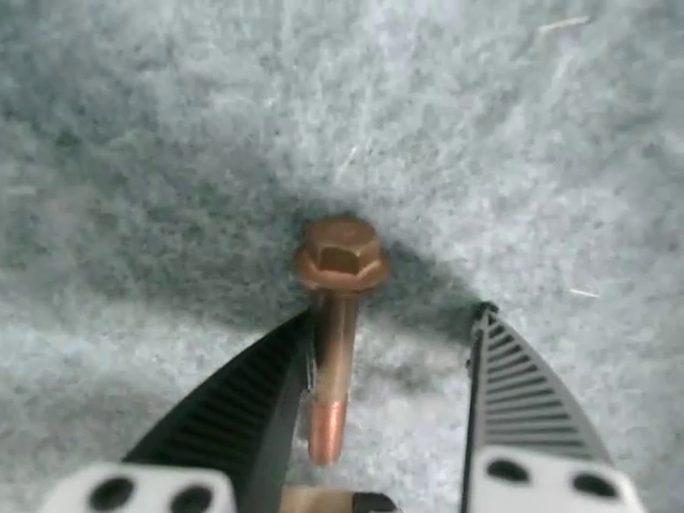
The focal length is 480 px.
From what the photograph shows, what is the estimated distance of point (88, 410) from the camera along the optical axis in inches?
5.71

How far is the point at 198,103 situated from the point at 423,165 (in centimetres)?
5.1

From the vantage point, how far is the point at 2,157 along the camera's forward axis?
0.372ft

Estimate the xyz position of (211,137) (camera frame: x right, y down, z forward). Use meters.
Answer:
(-0.029, -0.026, 0.107)

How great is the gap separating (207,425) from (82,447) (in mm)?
89

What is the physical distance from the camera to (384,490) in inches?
5.97

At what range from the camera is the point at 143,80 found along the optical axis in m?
0.103

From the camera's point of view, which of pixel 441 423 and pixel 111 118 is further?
pixel 441 423

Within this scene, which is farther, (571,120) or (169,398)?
(169,398)

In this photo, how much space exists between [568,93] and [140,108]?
9.0cm

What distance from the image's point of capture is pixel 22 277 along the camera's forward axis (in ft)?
0.417

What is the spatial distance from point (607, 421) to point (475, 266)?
0.061 metres

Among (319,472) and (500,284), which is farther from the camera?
(319,472)

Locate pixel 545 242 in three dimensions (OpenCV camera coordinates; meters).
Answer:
(0.047, -0.003, 0.111)

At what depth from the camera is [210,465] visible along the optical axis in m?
0.082

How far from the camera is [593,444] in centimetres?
7.8

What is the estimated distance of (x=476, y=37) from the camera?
0.094 meters

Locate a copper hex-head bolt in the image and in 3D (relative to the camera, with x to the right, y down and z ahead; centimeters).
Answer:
(339, 310), at (-0.1, 1.3, 11.5)
